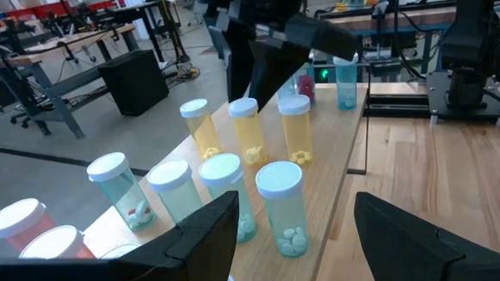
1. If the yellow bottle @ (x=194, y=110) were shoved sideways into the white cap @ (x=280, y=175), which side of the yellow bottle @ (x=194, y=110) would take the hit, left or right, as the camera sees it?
Right.
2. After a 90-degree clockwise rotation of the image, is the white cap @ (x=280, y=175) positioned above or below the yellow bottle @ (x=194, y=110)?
Below.
